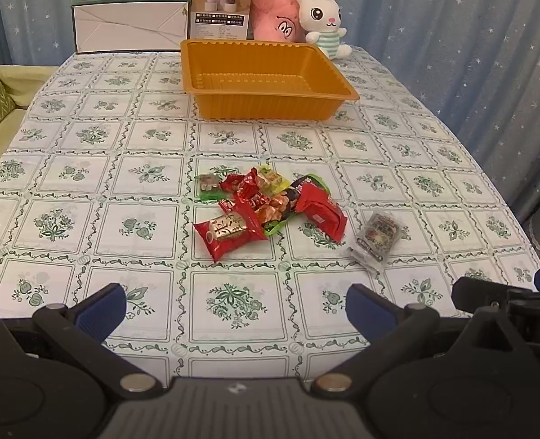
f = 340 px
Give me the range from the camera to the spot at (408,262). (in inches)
Close to 14.5 in.

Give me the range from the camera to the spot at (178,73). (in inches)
Close to 23.3 in.

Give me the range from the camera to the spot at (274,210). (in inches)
Close to 14.2 in.

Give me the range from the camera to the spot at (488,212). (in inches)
Close to 18.0 in.

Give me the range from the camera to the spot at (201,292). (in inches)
Close to 11.9 in.

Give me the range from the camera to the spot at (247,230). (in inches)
Close to 12.9 in.

